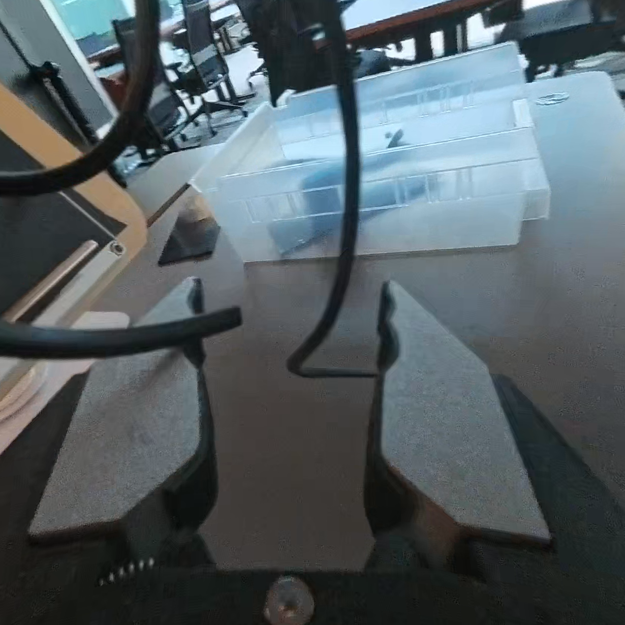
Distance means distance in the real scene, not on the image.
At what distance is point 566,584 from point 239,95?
5.151 meters

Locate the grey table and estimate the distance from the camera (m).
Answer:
[571, 307], 0.288 m

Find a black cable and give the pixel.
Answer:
(351, 149)

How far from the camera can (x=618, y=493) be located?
19.9cm

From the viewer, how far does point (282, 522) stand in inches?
8.91

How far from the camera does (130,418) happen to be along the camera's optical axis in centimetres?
7.8

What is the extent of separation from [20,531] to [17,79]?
956 millimetres

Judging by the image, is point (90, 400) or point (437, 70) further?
point (437, 70)

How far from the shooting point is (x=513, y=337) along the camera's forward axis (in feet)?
0.922

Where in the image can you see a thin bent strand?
(299,365)

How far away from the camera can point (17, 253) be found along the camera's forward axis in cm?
29.7

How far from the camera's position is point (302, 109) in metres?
0.507

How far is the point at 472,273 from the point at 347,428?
168 mm

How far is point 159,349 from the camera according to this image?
0.309 feet

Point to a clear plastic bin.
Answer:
[386,169]

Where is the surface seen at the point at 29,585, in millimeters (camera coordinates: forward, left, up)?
(53, 38, -37)

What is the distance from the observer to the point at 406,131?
0.499 metres

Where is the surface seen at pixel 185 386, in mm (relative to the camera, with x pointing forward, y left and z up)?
(87, 28, -16)

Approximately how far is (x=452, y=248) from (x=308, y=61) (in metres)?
1.833
